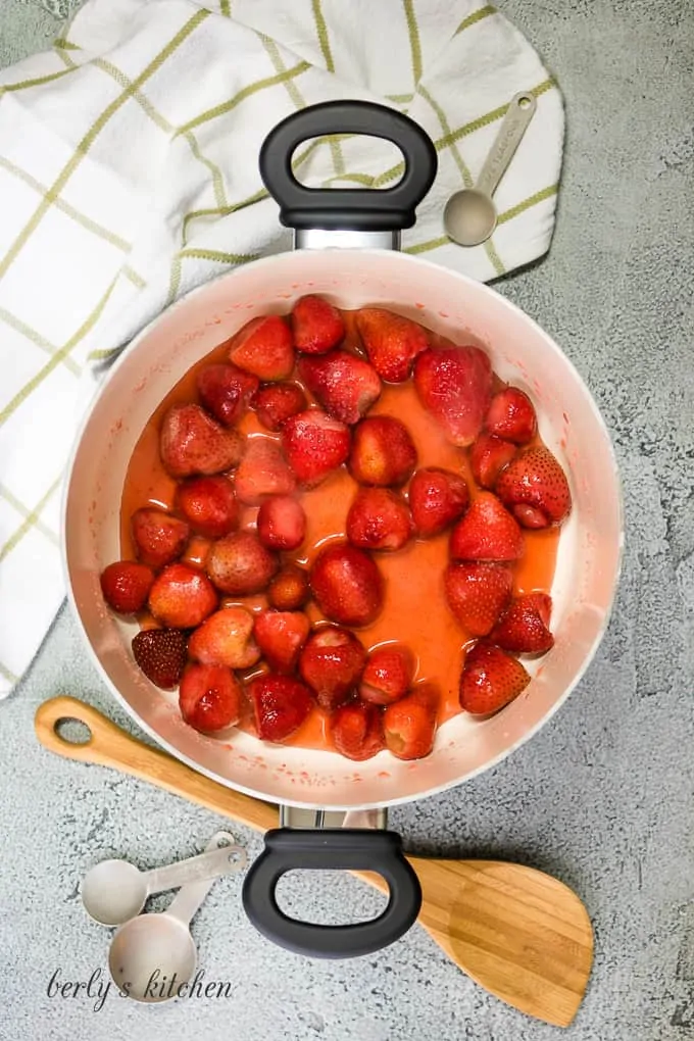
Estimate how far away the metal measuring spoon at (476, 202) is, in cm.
78.9
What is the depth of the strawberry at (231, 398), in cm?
73.9
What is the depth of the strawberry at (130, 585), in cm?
72.9
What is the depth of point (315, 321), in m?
0.732
